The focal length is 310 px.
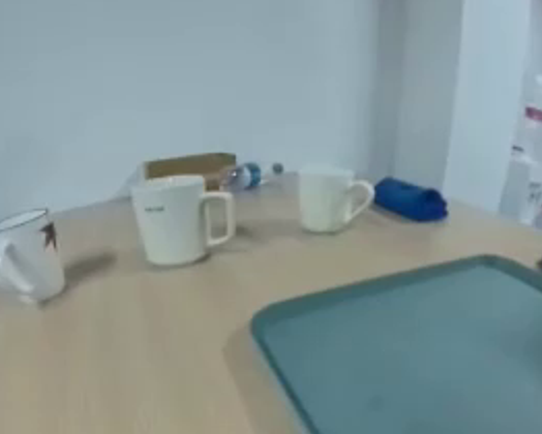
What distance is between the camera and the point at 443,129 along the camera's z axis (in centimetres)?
106.6

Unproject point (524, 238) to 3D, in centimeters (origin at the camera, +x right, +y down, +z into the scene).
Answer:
(45.0, 1.1, 46.0)

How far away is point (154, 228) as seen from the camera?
0.367 m

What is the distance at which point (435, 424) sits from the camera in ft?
0.448

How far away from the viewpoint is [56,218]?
2.380ft

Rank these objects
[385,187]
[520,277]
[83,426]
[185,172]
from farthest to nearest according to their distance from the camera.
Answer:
[185,172]
[385,187]
[520,277]
[83,426]

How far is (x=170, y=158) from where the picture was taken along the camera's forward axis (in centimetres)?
89.8

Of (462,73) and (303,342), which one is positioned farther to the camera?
(462,73)

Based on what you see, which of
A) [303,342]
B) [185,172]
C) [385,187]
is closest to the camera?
[303,342]

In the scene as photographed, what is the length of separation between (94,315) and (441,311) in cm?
34.3

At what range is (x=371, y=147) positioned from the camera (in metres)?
1.211

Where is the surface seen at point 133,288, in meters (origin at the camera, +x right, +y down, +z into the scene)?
(-0.157, 0.074, 0.337)

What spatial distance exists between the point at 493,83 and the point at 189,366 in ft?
4.660

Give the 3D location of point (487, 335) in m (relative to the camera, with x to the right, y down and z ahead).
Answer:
(0.186, 0.092, 0.214)

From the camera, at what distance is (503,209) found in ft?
4.802

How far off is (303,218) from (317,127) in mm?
680

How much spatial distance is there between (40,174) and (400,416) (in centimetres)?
93.5

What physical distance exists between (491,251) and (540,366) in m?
0.270

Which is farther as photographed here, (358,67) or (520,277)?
(358,67)

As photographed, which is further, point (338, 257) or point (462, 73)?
point (462, 73)

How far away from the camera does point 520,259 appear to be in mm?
376

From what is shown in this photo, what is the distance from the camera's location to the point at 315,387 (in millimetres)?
177

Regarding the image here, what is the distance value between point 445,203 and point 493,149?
913mm
